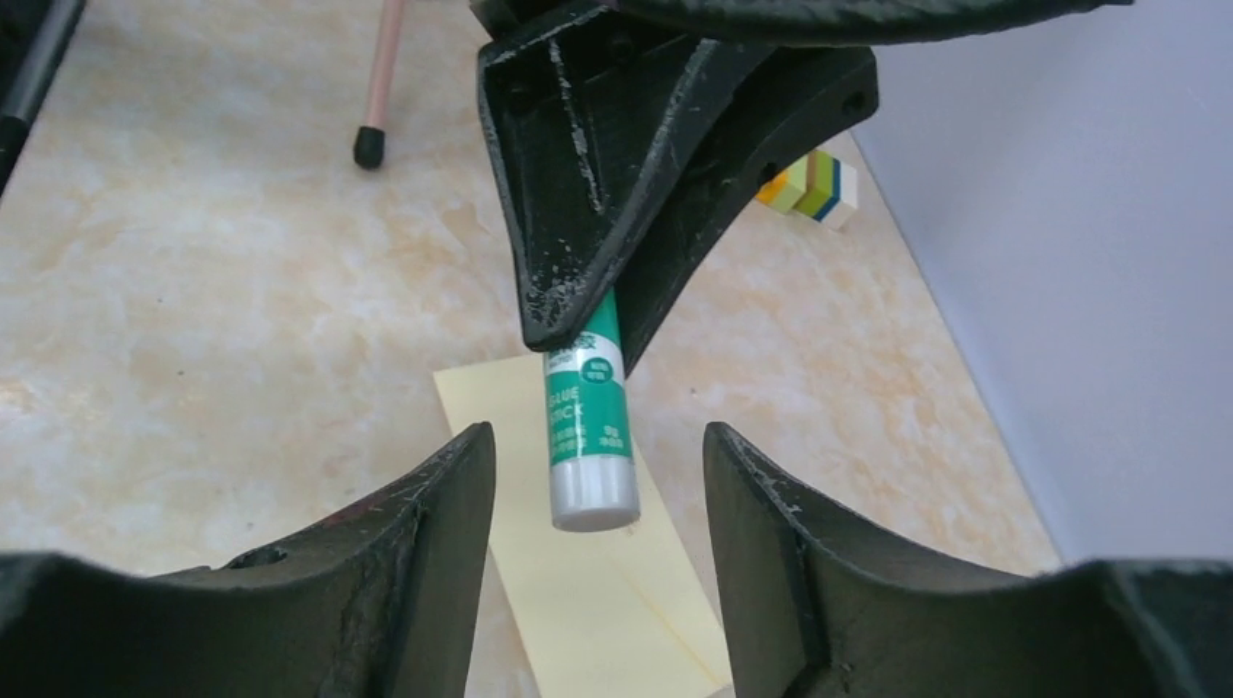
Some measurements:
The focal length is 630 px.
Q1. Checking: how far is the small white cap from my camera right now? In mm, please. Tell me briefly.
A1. 132mm or so.

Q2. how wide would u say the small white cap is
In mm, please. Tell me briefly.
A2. Somewhere near 18mm.

